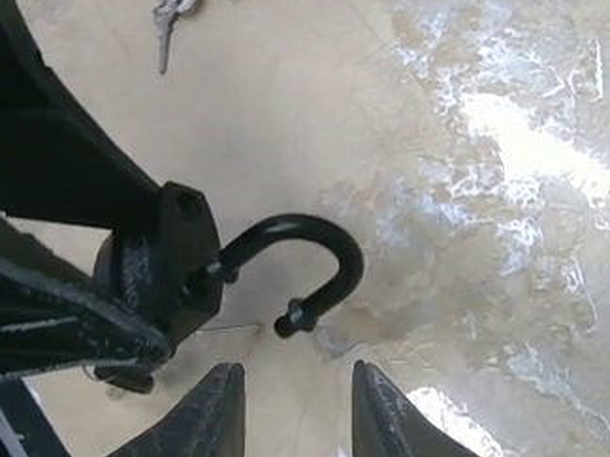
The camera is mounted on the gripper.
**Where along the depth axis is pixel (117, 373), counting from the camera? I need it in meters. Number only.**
0.311

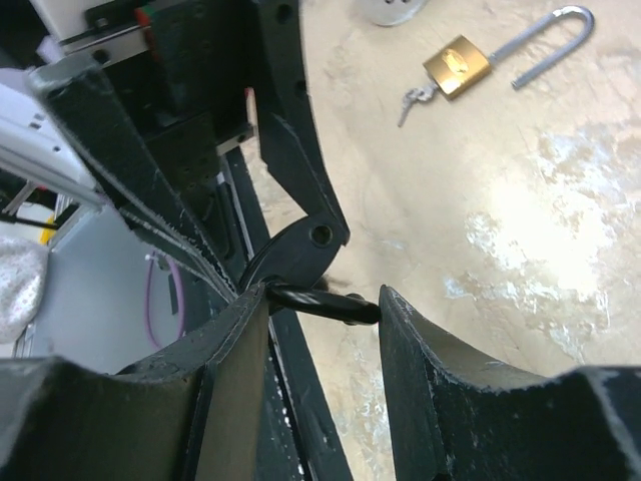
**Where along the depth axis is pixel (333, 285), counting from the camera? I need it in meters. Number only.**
0.378

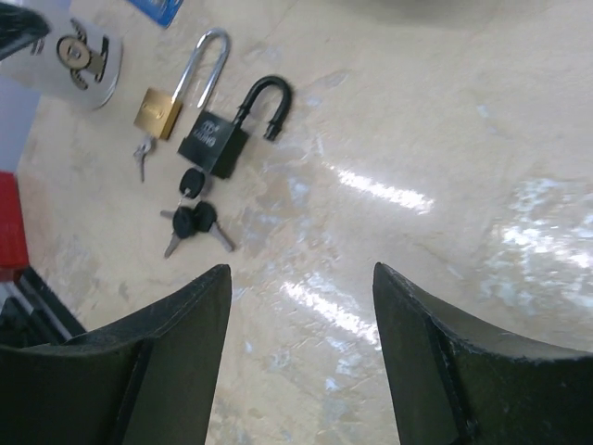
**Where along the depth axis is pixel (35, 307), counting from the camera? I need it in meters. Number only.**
0.499

